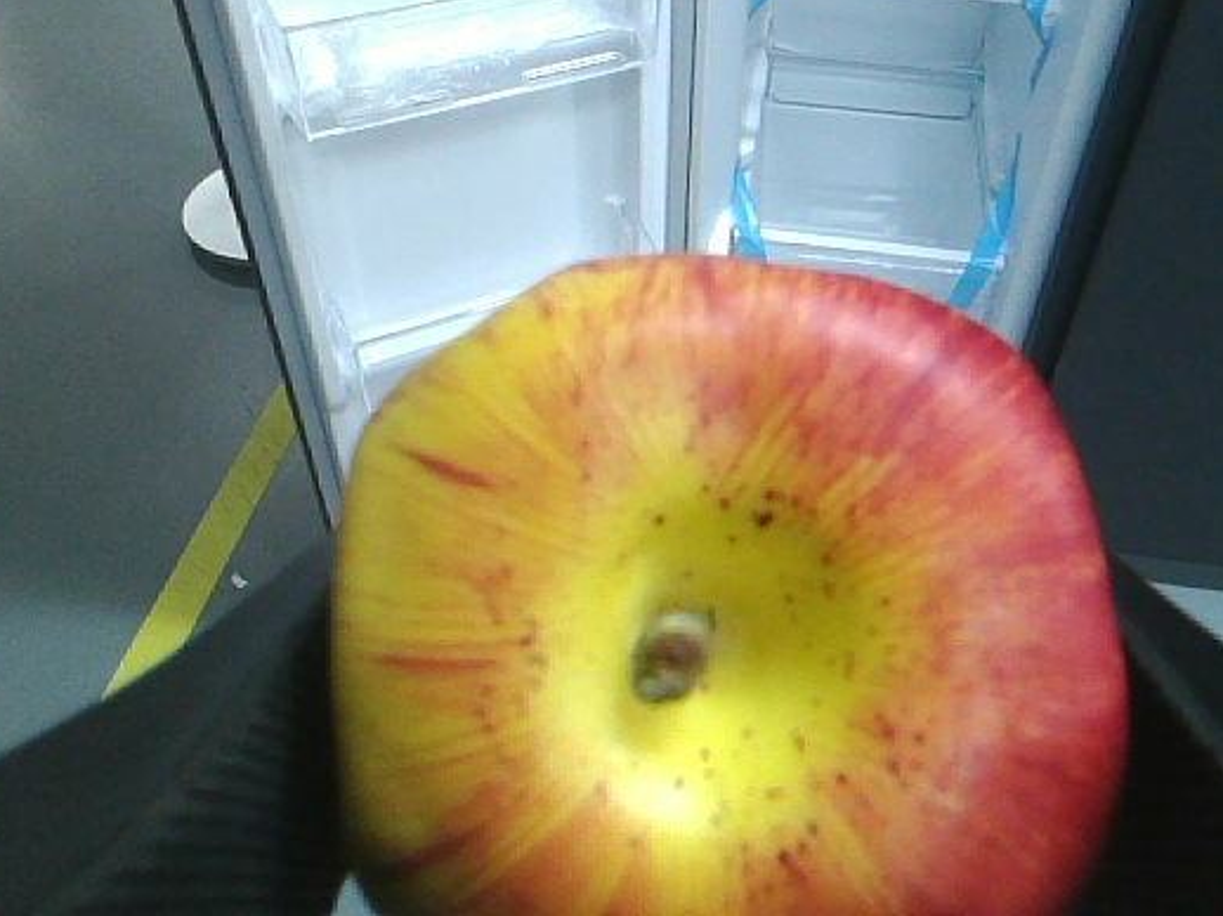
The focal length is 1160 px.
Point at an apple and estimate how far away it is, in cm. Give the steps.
Pixel: (726, 614)
Edge pixels: (336, 585), (1108, 585)
Apparent size = 1108 - 336 = 772 px
Real size: about 6.2 cm
Depth = focal length * real size / apparent size = 1160 * 6.2 / 772 = 9.3 cm
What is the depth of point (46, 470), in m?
1.44
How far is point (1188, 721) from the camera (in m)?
0.08
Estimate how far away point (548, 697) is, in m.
0.09
